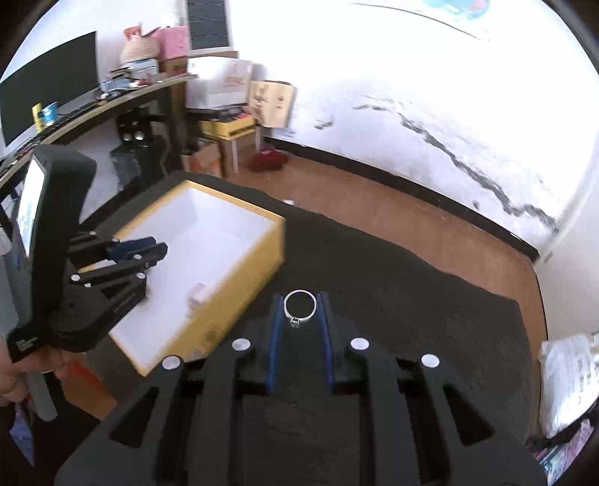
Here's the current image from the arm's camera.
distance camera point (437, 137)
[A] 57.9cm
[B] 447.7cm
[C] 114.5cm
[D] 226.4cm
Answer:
[C] 114.5cm
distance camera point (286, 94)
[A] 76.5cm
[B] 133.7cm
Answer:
[B] 133.7cm
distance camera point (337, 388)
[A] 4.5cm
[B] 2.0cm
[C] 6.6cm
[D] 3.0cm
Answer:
[C] 6.6cm
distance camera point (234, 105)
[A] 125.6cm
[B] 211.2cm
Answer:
[A] 125.6cm
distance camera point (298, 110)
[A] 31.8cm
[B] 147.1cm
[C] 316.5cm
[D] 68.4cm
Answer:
[B] 147.1cm
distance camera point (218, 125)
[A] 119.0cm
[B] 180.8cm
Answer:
[A] 119.0cm
